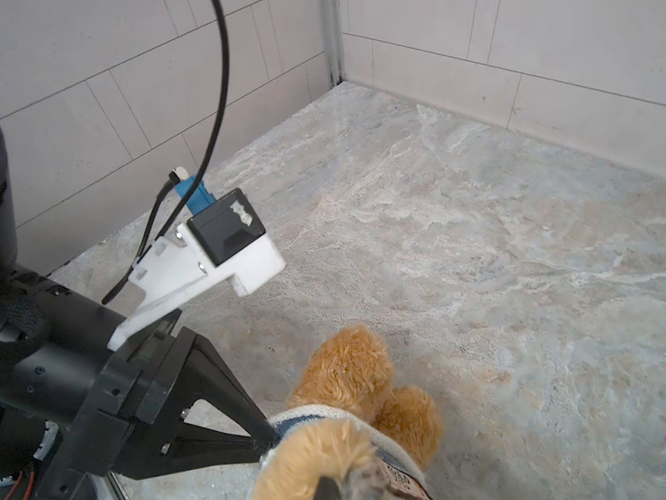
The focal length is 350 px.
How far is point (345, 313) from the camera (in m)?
0.42
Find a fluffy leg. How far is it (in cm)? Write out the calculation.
Location: (347, 375)
Endpoints: (311, 358), (384, 398)
Apparent size = √((384 − 311)² + (398 − 358)²) = 83 px
Real size ≈ 6.3 cm
Distance from the camera = focal length × real size ÷ apparent size = 350 × 6.3 ÷ 83 = 26.6 cm
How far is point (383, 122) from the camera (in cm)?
65.9
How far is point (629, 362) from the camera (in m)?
0.35
